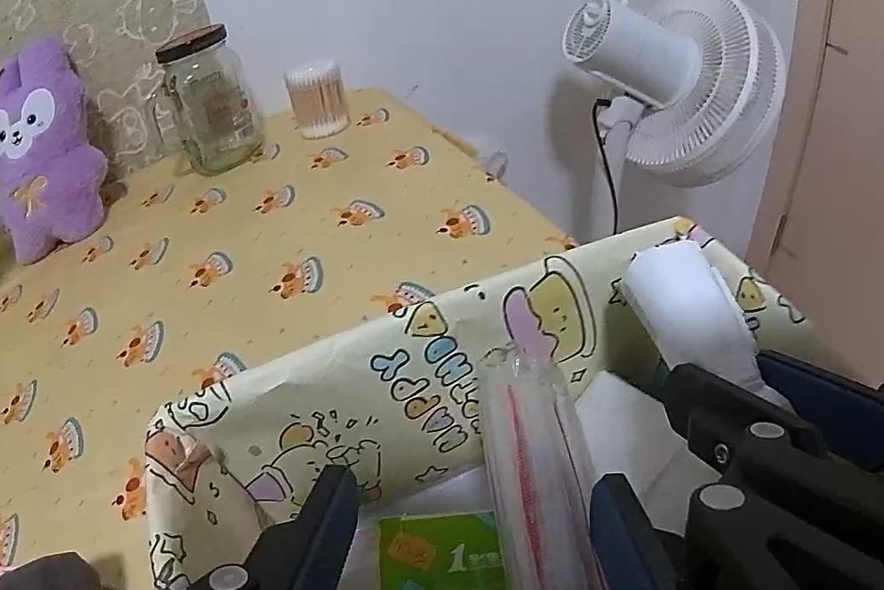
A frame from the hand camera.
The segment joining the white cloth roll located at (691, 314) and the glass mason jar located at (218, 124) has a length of 46.0 cm.
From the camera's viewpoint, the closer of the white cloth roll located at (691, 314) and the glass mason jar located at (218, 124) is the white cloth roll.
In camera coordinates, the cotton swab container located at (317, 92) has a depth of 45.6 cm.
